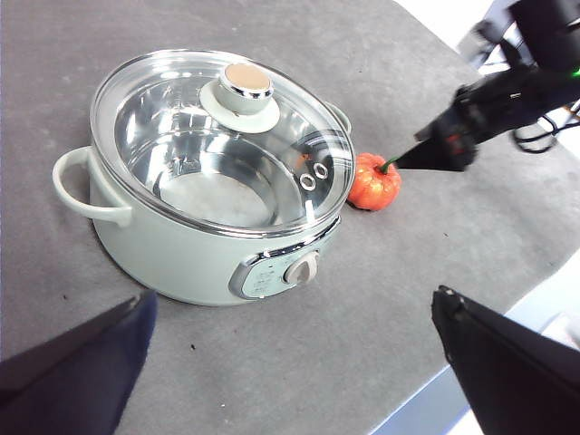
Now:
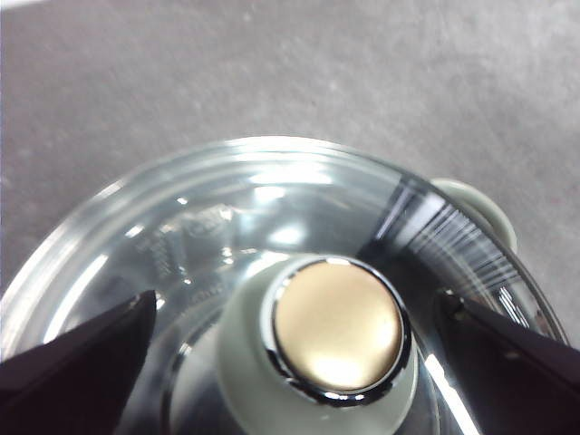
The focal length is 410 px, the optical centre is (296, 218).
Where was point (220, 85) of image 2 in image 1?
hidden
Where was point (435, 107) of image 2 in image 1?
[349, 103]
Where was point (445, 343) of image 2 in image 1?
on the gripper
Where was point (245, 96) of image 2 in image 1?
hidden
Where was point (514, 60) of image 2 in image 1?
[408, 90]
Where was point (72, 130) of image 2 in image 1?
[112, 63]
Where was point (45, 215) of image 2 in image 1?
[90, 102]
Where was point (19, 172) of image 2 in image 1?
[75, 77]
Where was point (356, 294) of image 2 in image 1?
[261, 76]
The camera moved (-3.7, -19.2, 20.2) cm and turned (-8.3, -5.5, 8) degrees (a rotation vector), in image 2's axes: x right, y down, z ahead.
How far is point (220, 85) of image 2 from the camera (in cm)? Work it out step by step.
Same point in image 1: hidden, so can't triangulate
Depth by eye ≈ 44.4 cm
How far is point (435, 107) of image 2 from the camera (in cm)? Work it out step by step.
Same point in image 1: (349, 103)
Lens distortion: small
Without the rotation = (349, 103) rotated by (8.3, 5.5, -8) degrees = (371, 24)
Disparity in y = 24 - 107 = -83 px
Pixels from centre = 24 - 218 = -194 px
Depth = (focal length · move down - pixels from centre · move ahead) / disparity = (410 · (-19.2) - (-194) · 20.2) / (-83) = (-7872 - (-3918.8)) / (-83) = -3953.2 / (-83) = 47.6 cm
